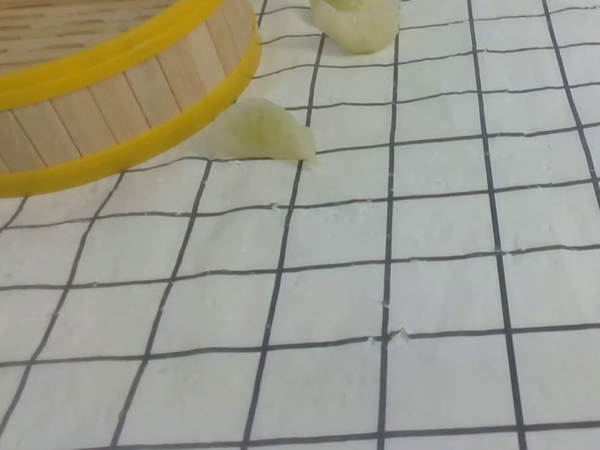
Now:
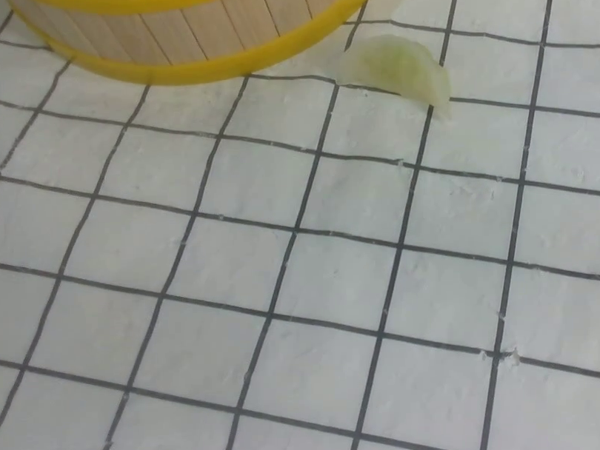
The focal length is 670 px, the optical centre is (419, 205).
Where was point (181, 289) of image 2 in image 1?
[52, 353]
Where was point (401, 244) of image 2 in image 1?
[281, 269]
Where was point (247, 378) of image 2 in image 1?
[121, 417]
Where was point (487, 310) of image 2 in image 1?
[371, 303]
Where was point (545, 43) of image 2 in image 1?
[396, 101]
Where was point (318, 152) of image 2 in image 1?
[194, 214]
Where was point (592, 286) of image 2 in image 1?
[469, 262]
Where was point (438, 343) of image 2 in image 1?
[324, 342]
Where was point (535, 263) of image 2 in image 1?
[412, 257]
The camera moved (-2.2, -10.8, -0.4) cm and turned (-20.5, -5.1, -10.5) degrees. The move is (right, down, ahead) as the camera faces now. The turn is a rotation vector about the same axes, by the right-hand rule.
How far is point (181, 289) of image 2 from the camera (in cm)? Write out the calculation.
Same point in image 1: (52, 353)
Lens distortion: small
Corrected for the turn = (52, 353) rotated by (20.5, 5.1, 10.5) degrees = (127, 49)
Disparity in y = 49 − 289 = -240 px
Pixels from centre = 49 − 205 = -156 px
Depth = (focal length × move down − pixels from centre × move ahead) / disparity = (670 × (-10.8) − (-156) × (-0.4)) / (-240) = (-7236 − 62.4) / (-240) = -7298.4 / (-240) = 30.4 cm
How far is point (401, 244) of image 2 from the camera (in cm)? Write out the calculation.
Same point in image 1: (281, 269)
Lens distortion: small
Corrected for the turn = (281, 269) rotated by (20.5, 5.1, 10.5) degrees = (352, 5)
Disparity in y = 5 − 244 = -239 px
Pixels from centre = 5 − 205 = -200 px
Depth = (focal length × move down − pixels from centre × move ahead) / disparity = (670 × (-10.8) − (-200) × (-0.4)) / (-239) = (-7236 − 80) / (-239) = -7316 / (-239) = 30.6 cm
